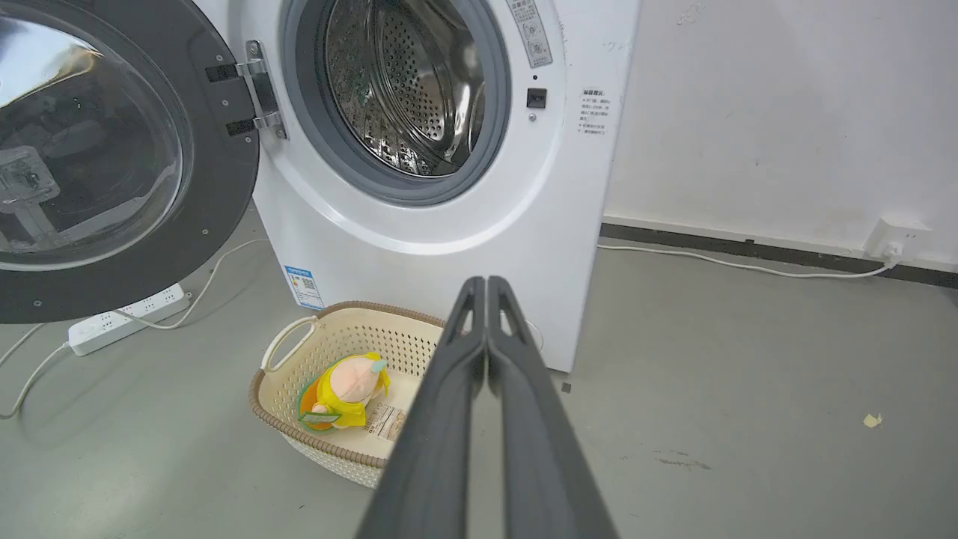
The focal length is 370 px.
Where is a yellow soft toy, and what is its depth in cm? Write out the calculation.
Pixel: (354, 380)
Edge pixels: (326, 369), (369, 401)
Apparent span = sqrt((369 - 326)^2 + (401 - 369)^2) = 54 px
True span ≈ 7.9 cm
Depth = focal length * true span / apparent span = 370 * 7.9 / 54 = 54.1 cm
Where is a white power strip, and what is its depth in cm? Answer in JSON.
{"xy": [105, 328], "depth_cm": 79.1}
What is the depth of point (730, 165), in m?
0.866
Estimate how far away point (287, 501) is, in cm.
52.2
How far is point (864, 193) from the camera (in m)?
0.799
